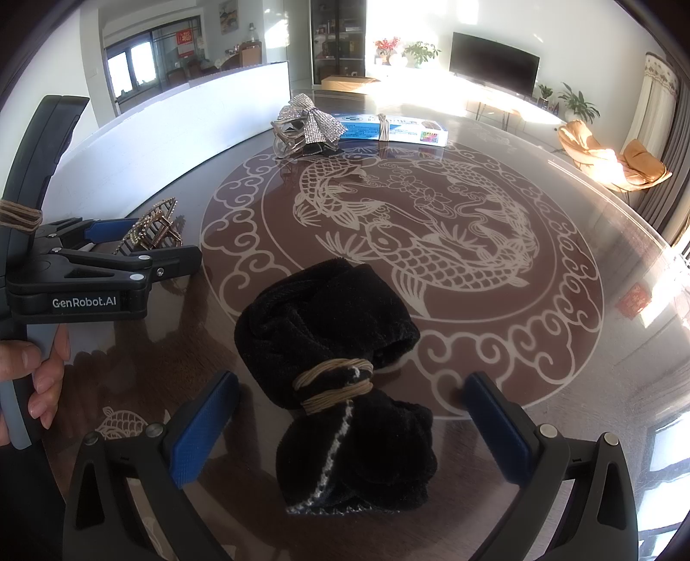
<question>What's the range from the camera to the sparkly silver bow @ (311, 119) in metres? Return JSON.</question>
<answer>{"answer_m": 0.212}</answer>
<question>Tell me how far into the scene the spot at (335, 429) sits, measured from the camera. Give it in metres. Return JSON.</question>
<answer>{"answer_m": 0.075}</answer>
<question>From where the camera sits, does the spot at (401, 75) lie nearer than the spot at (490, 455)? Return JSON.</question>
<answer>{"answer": false}</answer>
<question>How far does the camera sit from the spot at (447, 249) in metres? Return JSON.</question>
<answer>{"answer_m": 0.165}</answer>
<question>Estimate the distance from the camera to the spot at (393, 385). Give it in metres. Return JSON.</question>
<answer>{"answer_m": 0.115}</answer>
